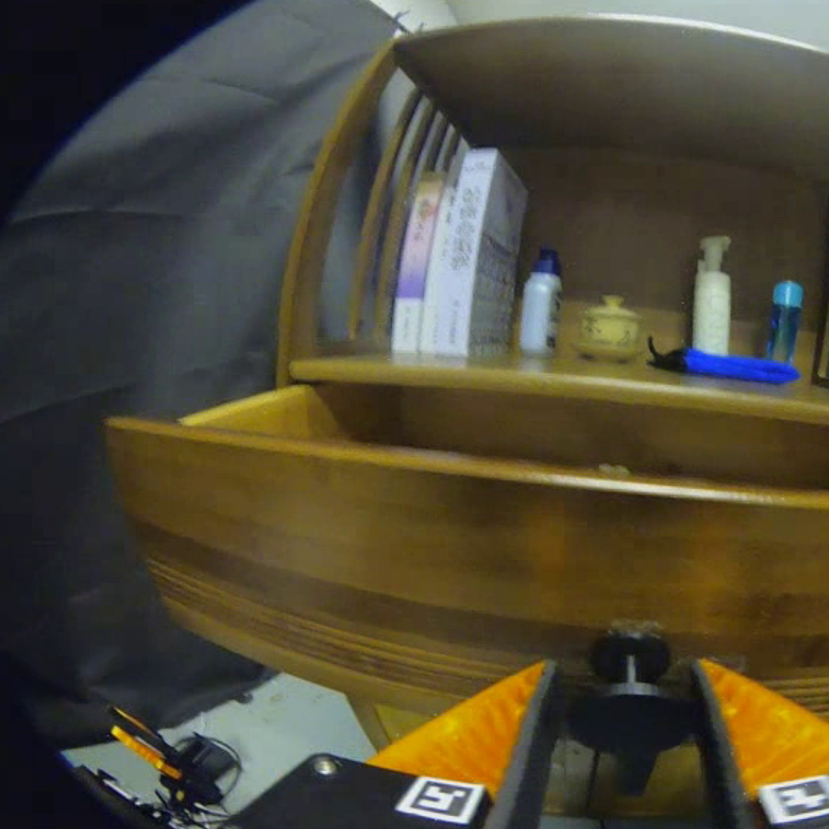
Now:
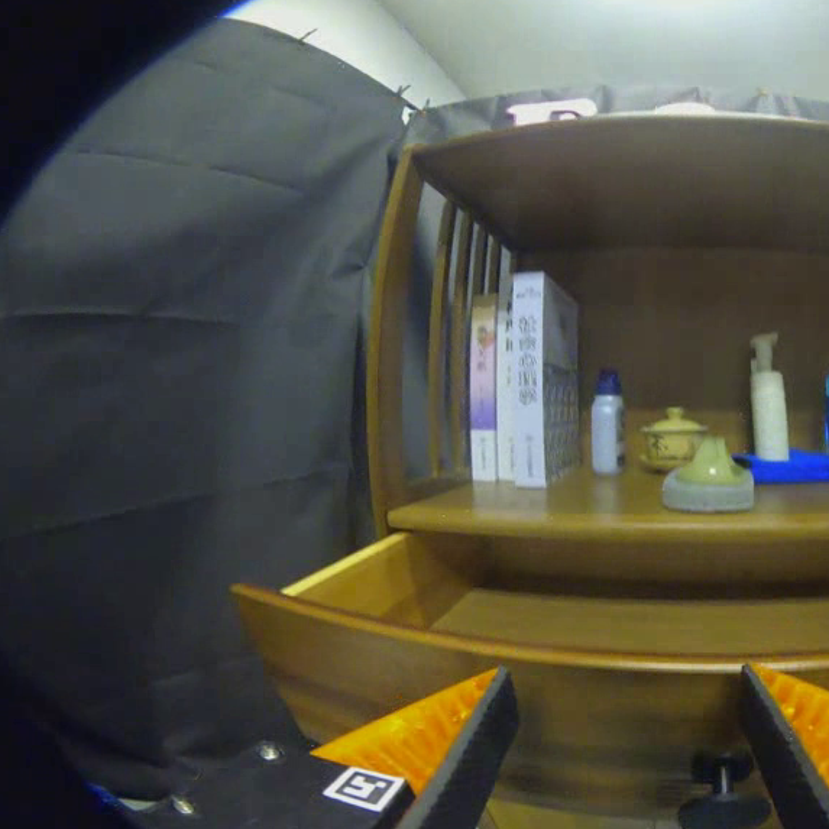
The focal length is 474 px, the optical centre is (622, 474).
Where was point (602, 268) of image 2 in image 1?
[559, 164]
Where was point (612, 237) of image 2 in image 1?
[575, 135]
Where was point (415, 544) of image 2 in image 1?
[317, 401]
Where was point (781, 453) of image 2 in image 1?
[719, 349]
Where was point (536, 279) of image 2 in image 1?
[488, 156]
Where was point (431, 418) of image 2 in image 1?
[355, 282]
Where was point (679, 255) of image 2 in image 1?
[640, 159]
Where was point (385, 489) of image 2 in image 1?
[292, 346]
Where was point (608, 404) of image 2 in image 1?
[544, 283]
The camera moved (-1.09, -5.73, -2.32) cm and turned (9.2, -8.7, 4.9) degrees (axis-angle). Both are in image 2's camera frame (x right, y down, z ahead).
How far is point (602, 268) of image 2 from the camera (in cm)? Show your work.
Same point in image 1: (559, 164)
Lens distortion: too large to triangulate
Depth ≈ 62.9 cm
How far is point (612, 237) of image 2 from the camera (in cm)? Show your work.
Same point in image 1: (575, 135)
Lens distortion: too large to triangulate
Depth ≈ 57.5 cm
